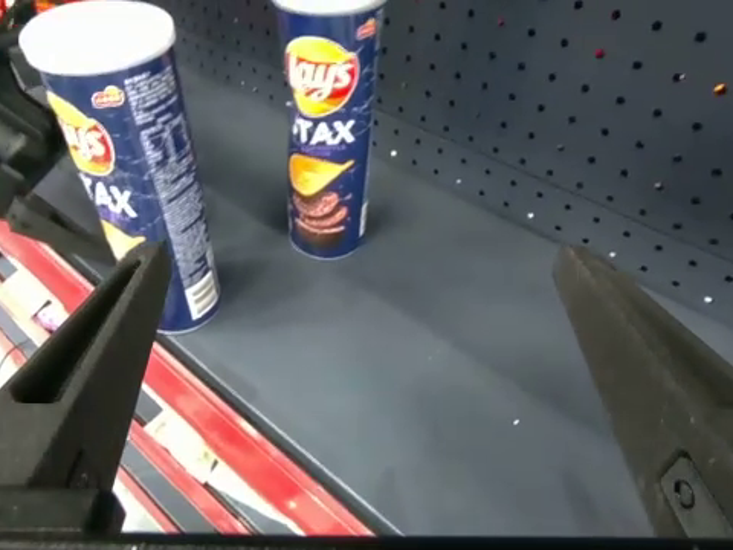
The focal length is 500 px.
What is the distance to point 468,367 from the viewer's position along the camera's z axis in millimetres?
359

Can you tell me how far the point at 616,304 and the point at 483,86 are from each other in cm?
35.9

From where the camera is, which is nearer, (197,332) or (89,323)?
(89,323)

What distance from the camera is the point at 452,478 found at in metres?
0.304

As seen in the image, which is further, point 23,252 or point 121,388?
point 23,252

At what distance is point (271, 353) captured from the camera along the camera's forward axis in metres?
0.350

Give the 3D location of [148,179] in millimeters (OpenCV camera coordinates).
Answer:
(-110, -48, 243)

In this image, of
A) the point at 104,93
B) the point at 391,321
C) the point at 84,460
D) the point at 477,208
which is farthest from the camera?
the point at 477,208

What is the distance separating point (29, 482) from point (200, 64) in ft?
2.131

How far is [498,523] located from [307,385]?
140 mm

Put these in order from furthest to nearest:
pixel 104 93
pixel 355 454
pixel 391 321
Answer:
pixel 391 321, pixel 355 454, pixel 104 93

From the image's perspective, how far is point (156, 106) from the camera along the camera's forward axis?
220 mm

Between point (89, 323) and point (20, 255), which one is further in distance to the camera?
point (20, 255)

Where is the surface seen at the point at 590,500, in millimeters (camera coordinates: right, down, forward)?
(130, 133, 306)

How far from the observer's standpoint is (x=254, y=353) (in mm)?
349

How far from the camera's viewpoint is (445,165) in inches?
18.98

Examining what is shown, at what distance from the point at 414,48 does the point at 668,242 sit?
25.9cm

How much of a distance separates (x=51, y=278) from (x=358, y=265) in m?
0.261

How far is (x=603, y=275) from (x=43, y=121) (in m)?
0.346

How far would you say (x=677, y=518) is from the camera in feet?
0.287

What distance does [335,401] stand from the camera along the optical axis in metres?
0.330

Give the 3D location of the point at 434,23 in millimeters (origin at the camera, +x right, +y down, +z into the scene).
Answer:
(54, -207, 418)

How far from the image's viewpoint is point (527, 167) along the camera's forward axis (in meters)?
0.441
